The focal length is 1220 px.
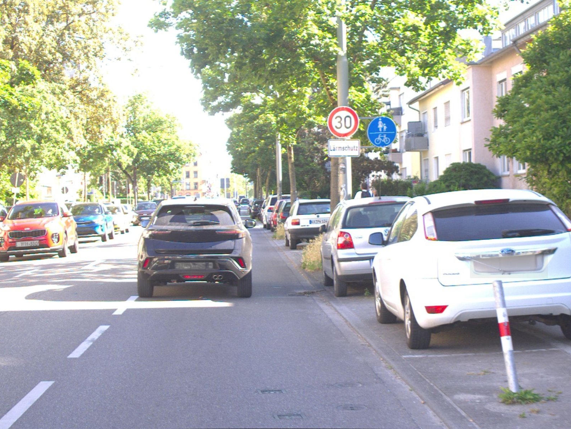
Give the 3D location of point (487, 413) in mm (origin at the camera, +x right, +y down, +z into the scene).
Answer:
(1386, 1350, 8401)

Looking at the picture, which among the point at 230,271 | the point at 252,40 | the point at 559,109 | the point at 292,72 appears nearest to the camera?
the point at 230,271

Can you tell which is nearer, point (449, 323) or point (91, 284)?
point (449, 323)

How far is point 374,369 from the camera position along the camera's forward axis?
10762 millimetres

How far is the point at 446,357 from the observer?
1122cm

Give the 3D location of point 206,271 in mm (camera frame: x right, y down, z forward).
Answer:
(-1157, 829, 17896)

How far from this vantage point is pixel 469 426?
7886 millimetres

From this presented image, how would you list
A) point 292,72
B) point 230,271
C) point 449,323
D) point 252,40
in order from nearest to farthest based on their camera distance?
point 449,323
point 230,271
point 252,40
point 292,72

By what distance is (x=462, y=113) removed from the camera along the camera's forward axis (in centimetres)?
7373

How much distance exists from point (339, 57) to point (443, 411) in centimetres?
1601

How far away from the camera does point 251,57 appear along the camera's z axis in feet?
80.6

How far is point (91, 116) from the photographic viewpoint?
2274 inches

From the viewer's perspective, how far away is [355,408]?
8717 millimetres

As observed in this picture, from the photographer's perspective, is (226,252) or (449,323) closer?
(449,323)

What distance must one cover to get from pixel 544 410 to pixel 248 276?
9.84m

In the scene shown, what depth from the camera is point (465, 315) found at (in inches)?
436

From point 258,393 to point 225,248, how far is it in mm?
8549

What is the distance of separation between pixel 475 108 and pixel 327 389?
183ft

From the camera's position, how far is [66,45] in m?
56.7

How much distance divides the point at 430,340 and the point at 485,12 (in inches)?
607

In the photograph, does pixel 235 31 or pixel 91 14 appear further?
pixel 91 14

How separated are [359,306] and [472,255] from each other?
19.4ft

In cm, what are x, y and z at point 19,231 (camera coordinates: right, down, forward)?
(-728, 46, 3334)
